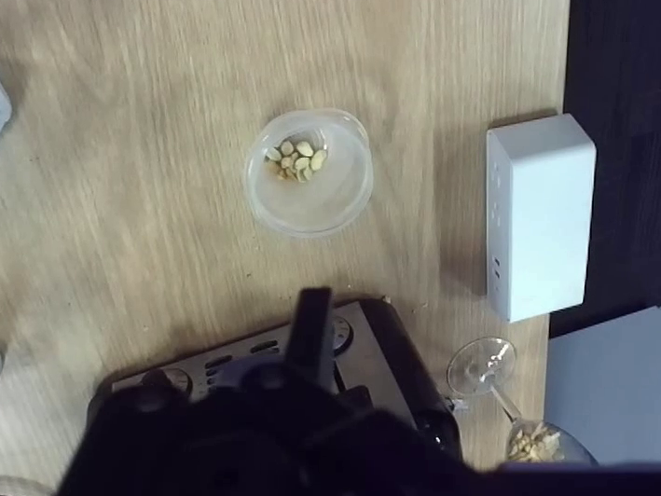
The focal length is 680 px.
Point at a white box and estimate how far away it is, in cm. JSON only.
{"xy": [542, 152], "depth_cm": 56.6}
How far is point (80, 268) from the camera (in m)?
0.54
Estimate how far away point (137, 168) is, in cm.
51.7
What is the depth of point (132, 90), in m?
0.49
